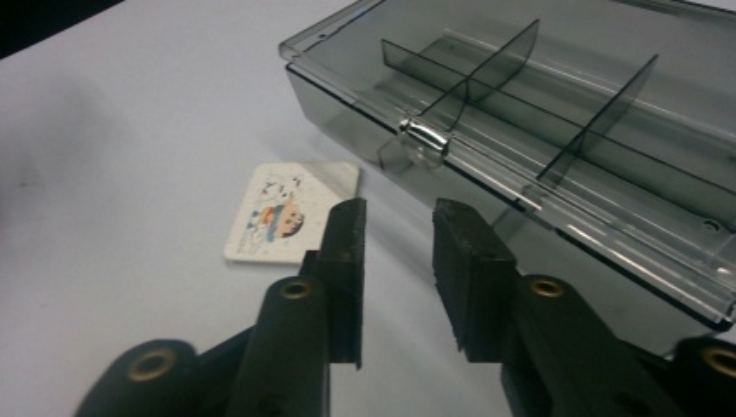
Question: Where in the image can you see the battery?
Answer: not in frame

